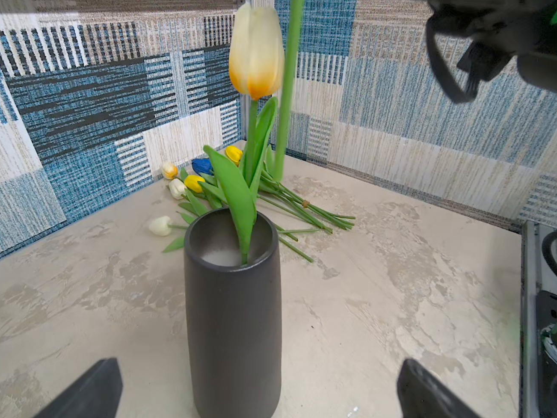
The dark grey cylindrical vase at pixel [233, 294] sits 10.1 cm from the gripper's fingertips.
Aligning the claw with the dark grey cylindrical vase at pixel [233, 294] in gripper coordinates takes 1.3 cm left and 4.7 cm down.
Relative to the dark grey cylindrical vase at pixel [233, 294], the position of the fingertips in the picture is lower.
